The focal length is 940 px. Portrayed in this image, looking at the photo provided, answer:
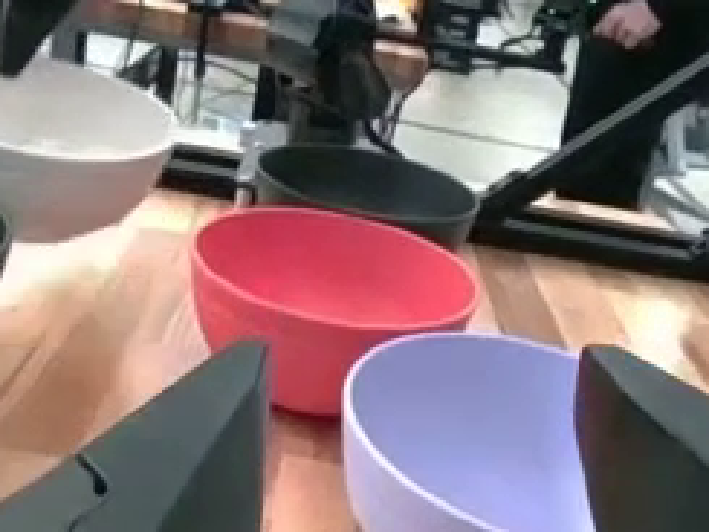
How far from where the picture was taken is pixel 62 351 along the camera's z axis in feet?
1.615

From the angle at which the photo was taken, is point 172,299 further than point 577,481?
Yes

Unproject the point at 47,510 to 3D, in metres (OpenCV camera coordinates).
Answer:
(-0.022, 0.018, 0.068)

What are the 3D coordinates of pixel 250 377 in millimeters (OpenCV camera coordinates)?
(-11, 11, 96)

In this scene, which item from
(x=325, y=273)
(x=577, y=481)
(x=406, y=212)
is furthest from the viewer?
(x=406, y=212)

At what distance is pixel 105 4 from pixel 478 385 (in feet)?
4.704

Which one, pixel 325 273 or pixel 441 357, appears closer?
pixel 441 357

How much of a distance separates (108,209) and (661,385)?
1.519 feet

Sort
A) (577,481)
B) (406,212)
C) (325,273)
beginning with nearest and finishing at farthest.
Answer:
(577,481) → (325,273) → (406,212)

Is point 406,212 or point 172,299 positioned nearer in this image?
point 172,299

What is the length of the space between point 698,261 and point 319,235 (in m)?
0.400

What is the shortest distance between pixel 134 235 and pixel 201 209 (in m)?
0.089

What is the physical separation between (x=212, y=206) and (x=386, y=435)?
1.330ft

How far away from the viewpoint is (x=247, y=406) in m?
0.091

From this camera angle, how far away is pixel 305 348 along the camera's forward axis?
1.407ft

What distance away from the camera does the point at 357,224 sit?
1.801 ft

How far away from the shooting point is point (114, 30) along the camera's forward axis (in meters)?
1.664

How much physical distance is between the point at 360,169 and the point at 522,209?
17.2cm

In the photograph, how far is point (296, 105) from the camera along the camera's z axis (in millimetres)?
750

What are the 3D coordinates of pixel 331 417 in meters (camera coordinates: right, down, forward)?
(-0.012, 0.076, 0.478)

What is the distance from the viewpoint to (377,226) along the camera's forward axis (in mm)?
547

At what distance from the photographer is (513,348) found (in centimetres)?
42.2

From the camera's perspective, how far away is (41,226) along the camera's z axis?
0.512m
